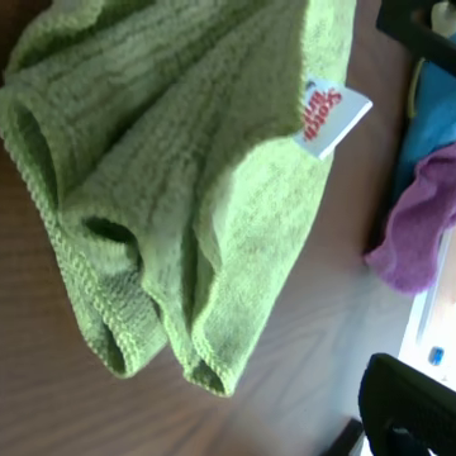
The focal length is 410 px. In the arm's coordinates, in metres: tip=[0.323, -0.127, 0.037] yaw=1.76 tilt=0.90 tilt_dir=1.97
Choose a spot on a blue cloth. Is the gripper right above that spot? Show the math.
Blue cloth: pixel (446, 101)
Going straight down, the gripper lands at: (37, 308)
Error right in the image ~ 0.440 m
Error up in the image ~ 0.068 m
Image right, in the arm's axes = (cos(yaw), sin(yaw)) = (cos(1.76), sin(1.76)) = (-0.188, 0.982)
Image up, in the arm's axes = (-sin(yaw), cos(yaw)) = (-0.982, -0.188)
Move = error right * image right + error up * image up = 0.440 * (-0.188, 0.982) + 0.068 * (-0.982, -0.188) = (-0.149, 0.419) m
Goal = tip + move = (0.323, -0.127) + (-0.149, 0.419) = (0.174, 0.292) m
Length of the move = sqrt((-0.149)**2 + 0.419**2) = 0.445 m
Lined up (within 0.02 m)? 0.445 >= 0.02, so no
